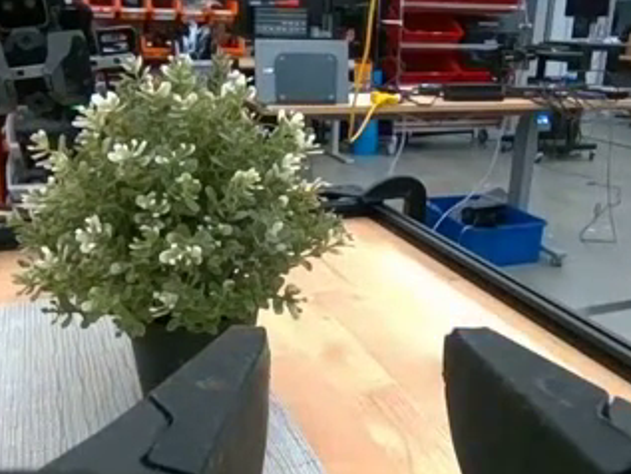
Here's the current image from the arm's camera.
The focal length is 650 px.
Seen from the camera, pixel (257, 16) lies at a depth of 418.1 cm.
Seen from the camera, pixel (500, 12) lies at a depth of 465.9 cm.
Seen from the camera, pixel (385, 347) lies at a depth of 51.8 cm.
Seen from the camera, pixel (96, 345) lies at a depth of 50.3 cm.
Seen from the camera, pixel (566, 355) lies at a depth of 51.2 cm.
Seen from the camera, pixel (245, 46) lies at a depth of 244.2 cm.
